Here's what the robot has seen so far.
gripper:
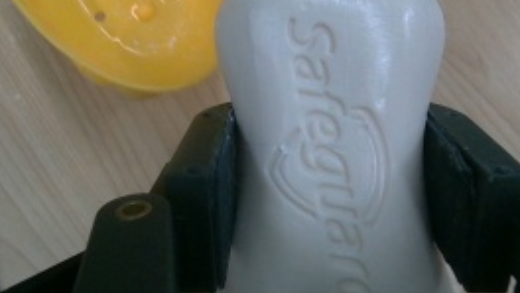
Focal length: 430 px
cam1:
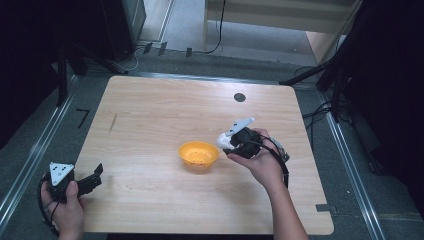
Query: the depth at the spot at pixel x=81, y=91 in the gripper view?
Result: Estimated at 18.9 centimeters.
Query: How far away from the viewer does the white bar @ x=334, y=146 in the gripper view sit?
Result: Close to 8.1 centimeters.
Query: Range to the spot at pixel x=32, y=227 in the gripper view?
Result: The camera is 17.8 centimeters from the spot at pixel x=32, y=227 in the gripper view.
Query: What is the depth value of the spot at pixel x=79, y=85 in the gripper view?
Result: It's roughly 18.9 centimeters from the lens.
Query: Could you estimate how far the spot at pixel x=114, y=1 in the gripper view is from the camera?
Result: Estimated at 16.8 centimeters.
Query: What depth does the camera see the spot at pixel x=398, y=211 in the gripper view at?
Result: Its depth is about 8.1 centimeters.
